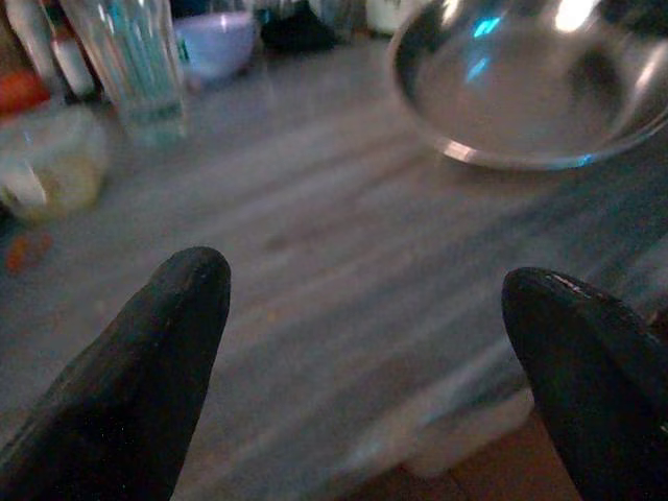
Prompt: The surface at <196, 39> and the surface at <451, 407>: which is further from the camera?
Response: It would be the surface at <196, 39>.

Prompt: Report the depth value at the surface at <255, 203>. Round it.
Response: Estimated at 26cm.

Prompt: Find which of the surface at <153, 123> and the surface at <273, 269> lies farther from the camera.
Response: The surface at <153, 123>, I'd say.

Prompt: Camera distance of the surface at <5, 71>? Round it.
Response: Roughly 50cm.

